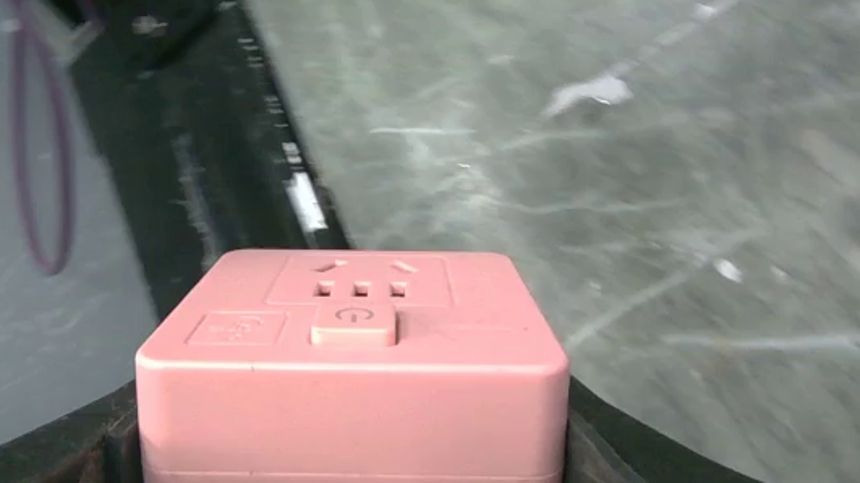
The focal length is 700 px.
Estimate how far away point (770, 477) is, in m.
0.23
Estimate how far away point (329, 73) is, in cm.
33.3
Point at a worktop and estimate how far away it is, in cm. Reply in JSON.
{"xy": [747, 123], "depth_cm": 24.1}
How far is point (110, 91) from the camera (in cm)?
40.6
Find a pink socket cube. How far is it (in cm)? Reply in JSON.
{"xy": [350, 350], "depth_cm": 9.1}
